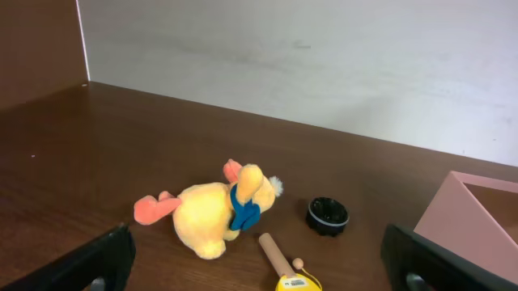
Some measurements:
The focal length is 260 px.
How far is the yellow plush duck at pixel [216, 208] laterally from where the fingertips are in inches? Digits only. Use signs: + is right.
=> -1.7
For the tool to point directly at the wooden handle at pixel [276, 257], does it move up or down in the camera picture?
=> down
Would you need to slide right to line up with the wooden handle at pixel [276, 257]?
=> Yes.
How far away along the pointing direction is the yellow plush duck at pixel [216, 208] from the gripper fingertips in inches? Digits only.
=> 5.5
